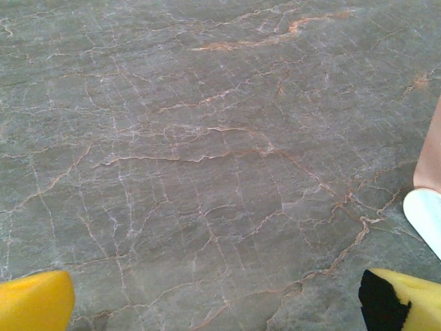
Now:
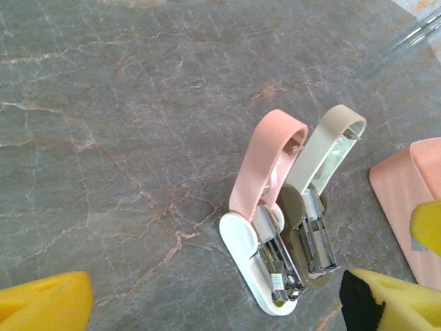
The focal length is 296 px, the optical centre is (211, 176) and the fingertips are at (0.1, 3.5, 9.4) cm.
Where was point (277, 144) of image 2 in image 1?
out of view
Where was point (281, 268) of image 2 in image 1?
out of view
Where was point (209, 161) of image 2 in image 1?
[376, 154]
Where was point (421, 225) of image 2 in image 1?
out of view
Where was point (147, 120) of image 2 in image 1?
[311, 126]
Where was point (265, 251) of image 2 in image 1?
out of view
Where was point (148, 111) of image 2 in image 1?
[309, 118]
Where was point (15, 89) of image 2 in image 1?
[212, 118]
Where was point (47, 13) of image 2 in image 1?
[221, 63]
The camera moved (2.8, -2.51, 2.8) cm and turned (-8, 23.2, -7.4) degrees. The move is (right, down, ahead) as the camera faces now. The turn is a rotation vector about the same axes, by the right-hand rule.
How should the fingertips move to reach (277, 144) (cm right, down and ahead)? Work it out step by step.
Same point in image 1: out of view, so can't triangulate
Depth by eye ≈ 12.4 cm
Right of the camera = (x - centre x) * depth / focal length = (277 - 211) * 12.4 / 296 = 2.8 cm
Down from the camera = (y - centre y) * depth / focal length = (144 - 176) * 12.4 / 296 = -1.3 cm
From the fingertips = (right, down, depth) - fingertips = (2.8, -1.3, 12.4) - (0.1, 3.5, 9.4) = (2.7, -4.8, 3.0) cm
Between the fingers? no
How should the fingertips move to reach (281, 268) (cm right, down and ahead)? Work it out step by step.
Same point in image 1: out of view, so can't triangulate
Depth by eye ≈ 15.7 cm
Right of the camera = (x - centre x) * depth / focal length = (281 - 211) * 15.7 / 296 = 3.7 cm
Down from the camera = (y - centre y) * depth / focal length = (268 - 176) * 15.7 / 296 = 4.9 cm
From the fingertips = (right, down, depth) - fingertips = (3.7, 4.9, 15.7) - (0.1, 3.5, 9.4) = (3.6, 1.4, 6.3) cm
Between the fingers? no
